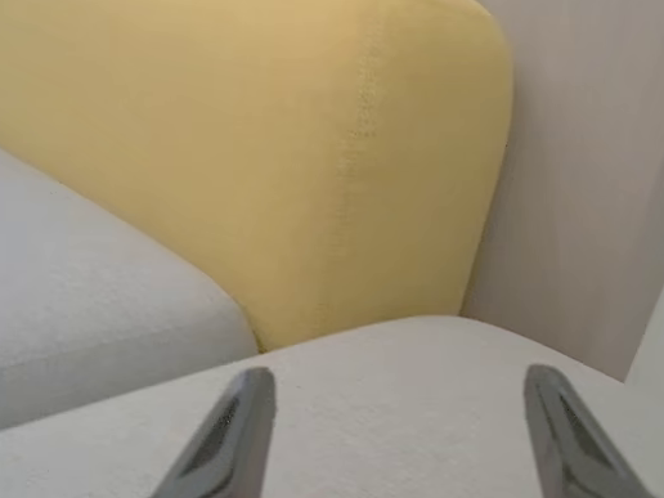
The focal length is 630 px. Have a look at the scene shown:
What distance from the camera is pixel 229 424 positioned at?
92 mm

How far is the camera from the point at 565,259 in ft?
2.561

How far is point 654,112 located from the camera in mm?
694

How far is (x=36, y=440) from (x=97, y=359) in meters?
0.189

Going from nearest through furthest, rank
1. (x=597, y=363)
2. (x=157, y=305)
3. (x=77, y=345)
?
1. (x=77, y=345)
2. (x=157, y=305)
3. (x=597, y=363)

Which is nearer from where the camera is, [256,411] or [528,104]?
[256,411]

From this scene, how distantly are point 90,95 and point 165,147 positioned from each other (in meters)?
0.190

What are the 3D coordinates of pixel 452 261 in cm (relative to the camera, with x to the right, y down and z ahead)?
(15.3, 1.6, 78.8)

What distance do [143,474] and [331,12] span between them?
0.475 metres

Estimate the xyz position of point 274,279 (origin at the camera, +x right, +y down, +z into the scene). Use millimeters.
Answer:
(-61, 35, 700)

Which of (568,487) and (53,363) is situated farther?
(53,363)

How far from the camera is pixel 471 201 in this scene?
0.776 m

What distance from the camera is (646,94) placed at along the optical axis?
2.290ft

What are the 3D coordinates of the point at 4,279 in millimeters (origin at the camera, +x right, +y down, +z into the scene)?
(-282, 29, 572)

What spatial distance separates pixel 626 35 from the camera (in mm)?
711

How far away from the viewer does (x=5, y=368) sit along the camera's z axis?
1.612ft

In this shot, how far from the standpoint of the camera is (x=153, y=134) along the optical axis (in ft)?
2.710

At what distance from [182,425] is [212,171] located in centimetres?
41.4

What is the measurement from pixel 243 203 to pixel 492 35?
0.345m

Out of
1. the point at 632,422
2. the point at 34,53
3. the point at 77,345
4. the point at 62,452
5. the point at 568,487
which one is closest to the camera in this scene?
the point at 568,487

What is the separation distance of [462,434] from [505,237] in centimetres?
47.5

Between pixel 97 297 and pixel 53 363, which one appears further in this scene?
pixel 97 297

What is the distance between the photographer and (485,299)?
86.6 centimetres
